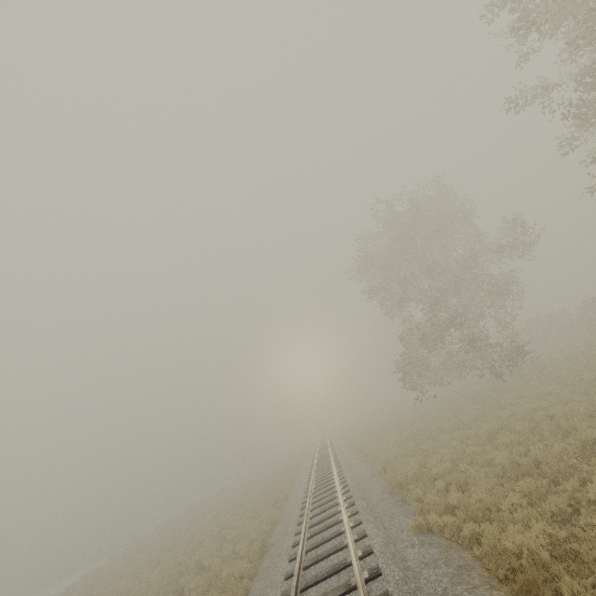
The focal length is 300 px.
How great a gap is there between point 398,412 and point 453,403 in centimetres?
1683

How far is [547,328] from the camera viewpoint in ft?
114

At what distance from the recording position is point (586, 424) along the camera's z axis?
31.0 ft

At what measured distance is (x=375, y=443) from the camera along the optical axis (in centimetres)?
2359

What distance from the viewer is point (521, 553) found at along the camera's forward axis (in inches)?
229

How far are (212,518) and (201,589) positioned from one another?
58.1ft

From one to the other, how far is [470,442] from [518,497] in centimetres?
644

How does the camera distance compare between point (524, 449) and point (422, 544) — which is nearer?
point (422, 544)

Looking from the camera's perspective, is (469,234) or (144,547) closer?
(469,234)

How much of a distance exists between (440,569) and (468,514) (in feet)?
6.40

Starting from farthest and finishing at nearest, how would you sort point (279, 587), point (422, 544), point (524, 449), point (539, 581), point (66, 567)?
1. point (66, 567)
2. point (524, 449)
3. point (279, 587)
4. point (422, 544)
5. point (539, 581)

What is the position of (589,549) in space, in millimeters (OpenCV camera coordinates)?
(4597, 3979, 4707)

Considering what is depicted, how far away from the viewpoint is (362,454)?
73.3 ft

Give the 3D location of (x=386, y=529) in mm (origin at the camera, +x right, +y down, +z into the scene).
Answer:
(2496, 6564, 8453)

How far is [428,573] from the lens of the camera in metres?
5.85

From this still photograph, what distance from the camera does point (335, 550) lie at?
8164mm

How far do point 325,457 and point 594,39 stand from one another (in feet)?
96.7

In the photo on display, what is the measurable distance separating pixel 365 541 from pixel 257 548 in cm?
614

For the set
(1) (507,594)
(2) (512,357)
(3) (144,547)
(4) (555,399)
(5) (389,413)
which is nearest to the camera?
(1) (507,594)

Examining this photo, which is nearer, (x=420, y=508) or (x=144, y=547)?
(x=420, y=508)

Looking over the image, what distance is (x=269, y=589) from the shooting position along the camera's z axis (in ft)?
27.4
